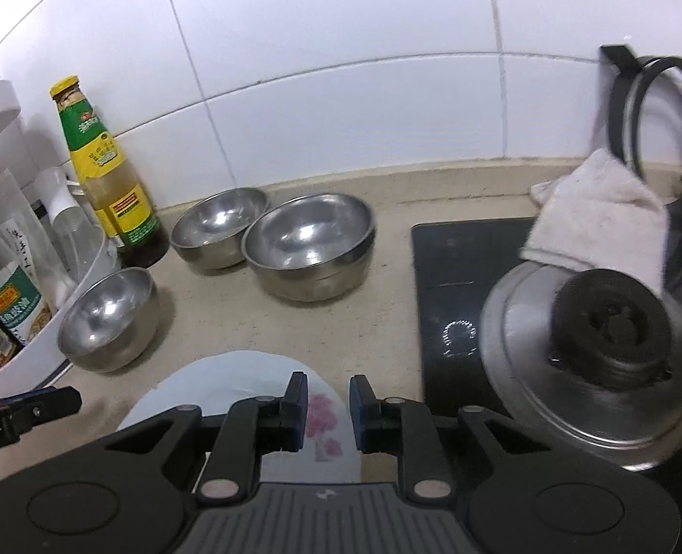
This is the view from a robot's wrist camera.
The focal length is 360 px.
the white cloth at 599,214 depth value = 28.4 centimeters
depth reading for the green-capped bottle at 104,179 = 33.9 centimeters
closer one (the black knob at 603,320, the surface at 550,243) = the black knob at 603,320
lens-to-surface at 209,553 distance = 3.7 centimeters
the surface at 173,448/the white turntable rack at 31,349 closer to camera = the surface at 173,448
